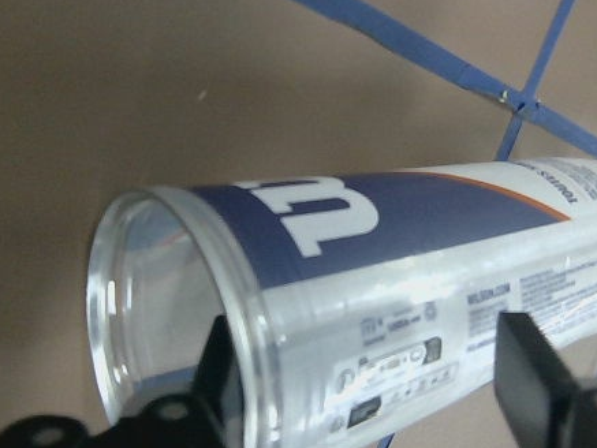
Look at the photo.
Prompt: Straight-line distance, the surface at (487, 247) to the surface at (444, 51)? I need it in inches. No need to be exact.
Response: 4 in.

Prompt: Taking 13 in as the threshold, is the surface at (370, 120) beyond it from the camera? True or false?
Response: False.

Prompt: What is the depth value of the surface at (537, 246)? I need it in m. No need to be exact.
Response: 0.18 m.

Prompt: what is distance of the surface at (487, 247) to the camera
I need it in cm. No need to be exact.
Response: 17 cm.

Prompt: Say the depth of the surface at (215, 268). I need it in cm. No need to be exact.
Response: 13 cm.

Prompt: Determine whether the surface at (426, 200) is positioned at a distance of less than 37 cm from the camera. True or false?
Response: True.

